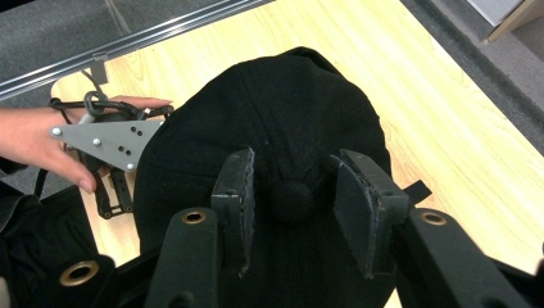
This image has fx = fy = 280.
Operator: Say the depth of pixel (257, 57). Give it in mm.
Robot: It's 450 mm away.
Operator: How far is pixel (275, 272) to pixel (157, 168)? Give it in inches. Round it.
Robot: About 3 in.
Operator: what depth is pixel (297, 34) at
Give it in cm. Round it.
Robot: Roughly 47 cm from the viewpoint.
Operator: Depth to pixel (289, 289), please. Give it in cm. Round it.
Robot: Its depth is about 10 cm.
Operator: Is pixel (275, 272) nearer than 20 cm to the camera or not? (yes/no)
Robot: yes
